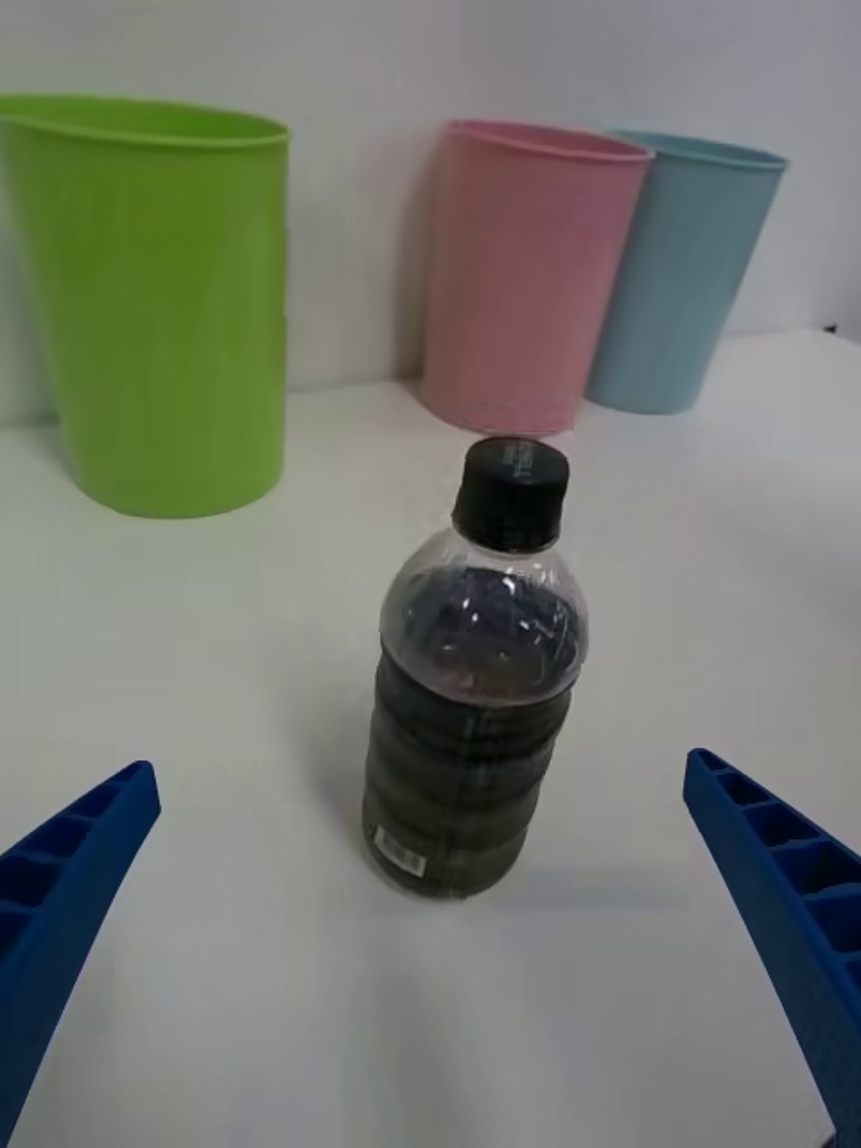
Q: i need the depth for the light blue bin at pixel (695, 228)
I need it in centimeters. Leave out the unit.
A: 58
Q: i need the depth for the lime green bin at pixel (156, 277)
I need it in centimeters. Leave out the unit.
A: 37
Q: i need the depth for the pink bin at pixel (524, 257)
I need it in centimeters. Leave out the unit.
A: 52
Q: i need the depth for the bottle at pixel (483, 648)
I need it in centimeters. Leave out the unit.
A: 21
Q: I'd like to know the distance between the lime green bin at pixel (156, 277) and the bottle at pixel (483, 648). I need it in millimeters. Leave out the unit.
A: 289
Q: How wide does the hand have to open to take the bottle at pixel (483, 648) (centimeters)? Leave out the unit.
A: 6
